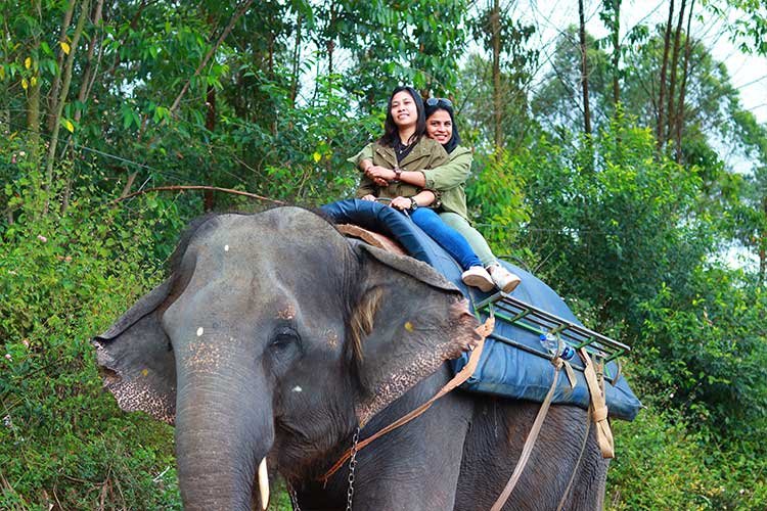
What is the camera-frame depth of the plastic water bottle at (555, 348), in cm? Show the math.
Edge pixels: (539, 336), (573, 357)
Actual span across the view: about 18.9 cm
Span in pixels = sqrt((573 - 539)^2 + (357 - 336)^2) = 40 px
Focal length: about 1220 px
Depth = focal length * actual span / span in pixels = 1220 * 18.9 / 40 = 576.5 cm
